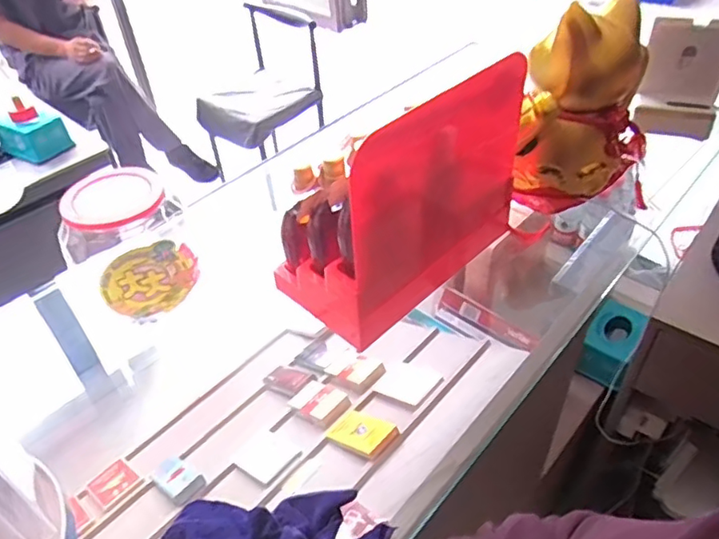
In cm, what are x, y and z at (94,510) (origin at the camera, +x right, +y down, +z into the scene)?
(-38.6, 35.2, 85.7)

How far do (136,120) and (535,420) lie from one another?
1982 millimetres

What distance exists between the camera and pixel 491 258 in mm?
1123

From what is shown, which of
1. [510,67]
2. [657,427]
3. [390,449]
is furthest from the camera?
[657,427]

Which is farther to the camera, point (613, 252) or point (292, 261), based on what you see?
point (613, 252)

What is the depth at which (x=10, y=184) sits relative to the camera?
1.445 metres

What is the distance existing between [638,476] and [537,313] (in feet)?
1.675

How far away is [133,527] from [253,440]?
0.196 metres

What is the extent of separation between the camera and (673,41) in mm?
839

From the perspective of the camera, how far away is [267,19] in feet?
7.738

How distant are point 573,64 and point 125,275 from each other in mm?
580

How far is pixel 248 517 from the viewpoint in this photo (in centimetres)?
47.0

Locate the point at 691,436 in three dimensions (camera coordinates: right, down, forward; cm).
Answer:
(63.6, 31.9, 109.9)

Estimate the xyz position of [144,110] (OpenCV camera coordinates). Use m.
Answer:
(-0.857, -0.634, 2.340)

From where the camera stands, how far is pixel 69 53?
220.4cm

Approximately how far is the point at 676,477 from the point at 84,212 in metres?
1.181

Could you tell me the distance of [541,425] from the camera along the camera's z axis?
1.028 meters

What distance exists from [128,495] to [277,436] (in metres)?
0.234

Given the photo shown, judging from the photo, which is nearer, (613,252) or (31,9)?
(613,252)

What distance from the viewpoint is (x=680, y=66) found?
0.860 m

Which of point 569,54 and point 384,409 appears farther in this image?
point 384,409

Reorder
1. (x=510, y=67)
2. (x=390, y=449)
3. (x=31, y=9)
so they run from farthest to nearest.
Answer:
(x=31, y=9) → (x=390, y=449) → (x=510, y=67)

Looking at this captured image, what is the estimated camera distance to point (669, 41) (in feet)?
2.786
